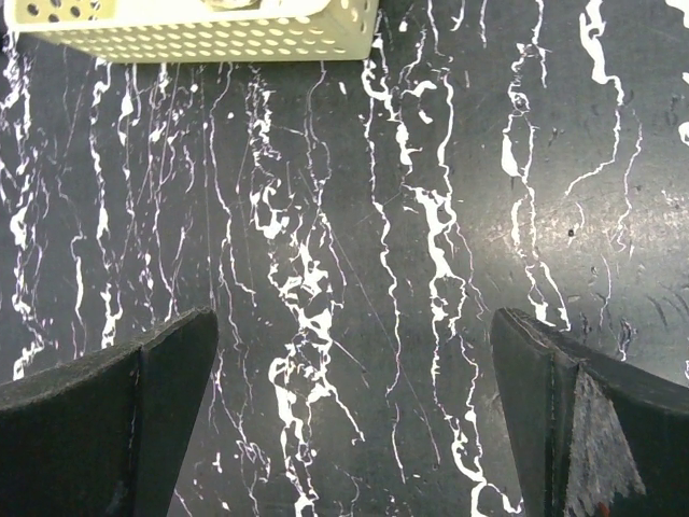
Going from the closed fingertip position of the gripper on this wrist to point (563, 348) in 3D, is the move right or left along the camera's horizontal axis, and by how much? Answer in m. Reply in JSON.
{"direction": "right", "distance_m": 0.046}

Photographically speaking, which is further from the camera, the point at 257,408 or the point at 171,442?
the point at 257,408

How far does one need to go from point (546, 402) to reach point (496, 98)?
0.243m

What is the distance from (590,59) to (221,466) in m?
0.397

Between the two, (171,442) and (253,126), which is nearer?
(171,442)

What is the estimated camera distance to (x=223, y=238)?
38.9 centimetres

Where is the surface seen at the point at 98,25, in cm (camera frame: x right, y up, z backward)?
(-17.3, 16.5, -34.2)

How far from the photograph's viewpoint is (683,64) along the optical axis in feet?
0.815

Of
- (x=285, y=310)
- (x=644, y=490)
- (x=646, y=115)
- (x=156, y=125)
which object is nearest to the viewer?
(x=644, y=490)

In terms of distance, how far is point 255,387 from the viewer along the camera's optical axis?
371mm

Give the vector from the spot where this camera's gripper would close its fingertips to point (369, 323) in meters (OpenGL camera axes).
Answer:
(0.016, -0.027, -0.180)

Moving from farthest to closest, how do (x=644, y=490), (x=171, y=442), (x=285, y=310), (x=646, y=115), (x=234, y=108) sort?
(x=234, y=108)
(x=285, y=310)
(x=646, y=115)
(x=171, y=442)
(x=644, y=490)

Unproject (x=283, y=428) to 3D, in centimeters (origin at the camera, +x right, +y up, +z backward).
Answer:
(-4.6, -12.9, -35.8)

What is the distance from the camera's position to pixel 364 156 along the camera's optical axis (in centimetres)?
33.5

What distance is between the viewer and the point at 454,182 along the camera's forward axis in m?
0.305

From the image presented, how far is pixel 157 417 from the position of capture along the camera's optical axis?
0.111 metres

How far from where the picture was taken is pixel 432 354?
309mm

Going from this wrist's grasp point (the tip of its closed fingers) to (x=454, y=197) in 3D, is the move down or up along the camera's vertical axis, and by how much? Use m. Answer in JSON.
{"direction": "up", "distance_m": 0.059}

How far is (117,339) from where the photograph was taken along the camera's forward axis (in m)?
0.440

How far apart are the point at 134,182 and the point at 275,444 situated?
0.263 m

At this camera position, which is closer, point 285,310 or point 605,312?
point 605,312

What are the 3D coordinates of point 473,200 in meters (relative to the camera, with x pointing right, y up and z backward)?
(0.084, 0.037, -0.299)

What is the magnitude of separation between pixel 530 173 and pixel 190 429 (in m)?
0.242

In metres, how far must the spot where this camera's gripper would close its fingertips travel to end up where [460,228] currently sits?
0.174

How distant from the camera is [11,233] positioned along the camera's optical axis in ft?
1.687

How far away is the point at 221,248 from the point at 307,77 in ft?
0.497

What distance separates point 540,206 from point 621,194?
0.045m
